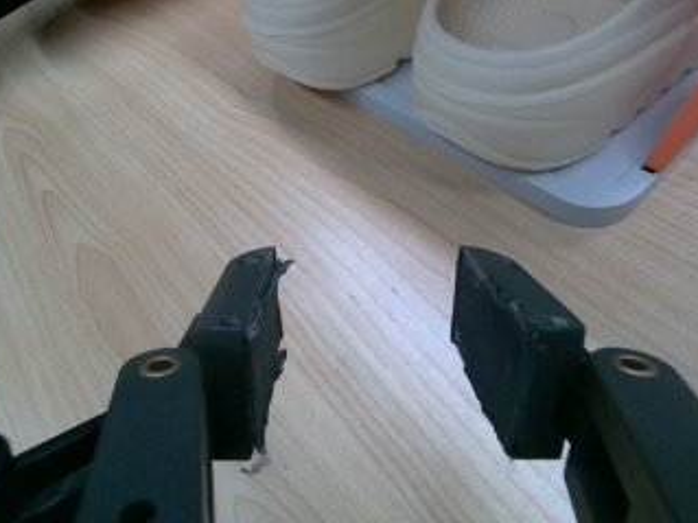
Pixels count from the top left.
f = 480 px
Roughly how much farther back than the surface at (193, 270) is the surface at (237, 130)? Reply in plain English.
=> Close to 0.047 meters.
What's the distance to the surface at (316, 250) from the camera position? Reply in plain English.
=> Maybe 0.214 meters.
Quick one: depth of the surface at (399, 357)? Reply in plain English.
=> Maybe 0.181 meters.
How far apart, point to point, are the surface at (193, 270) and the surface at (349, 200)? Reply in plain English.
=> ~0.080 meters
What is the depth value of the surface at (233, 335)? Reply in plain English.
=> Its depth is about 0.073 meters.
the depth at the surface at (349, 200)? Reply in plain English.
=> Roughly 0.225 meters from the viewpoint.
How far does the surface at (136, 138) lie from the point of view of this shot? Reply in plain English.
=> 0.282 meters, roughly.
